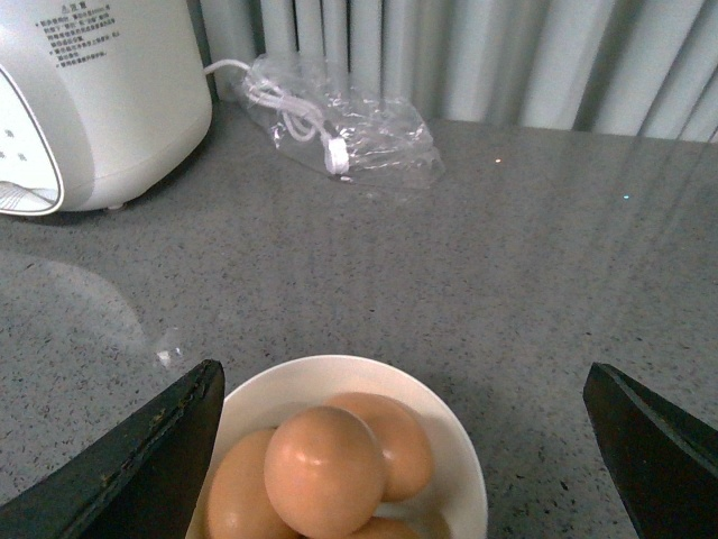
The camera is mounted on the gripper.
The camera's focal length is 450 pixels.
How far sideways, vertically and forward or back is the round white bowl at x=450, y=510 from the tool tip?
Right: 2.9 cm, down: 10.4 cm, forward: 3.3 cm
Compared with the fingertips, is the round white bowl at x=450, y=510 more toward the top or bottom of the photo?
Bottom
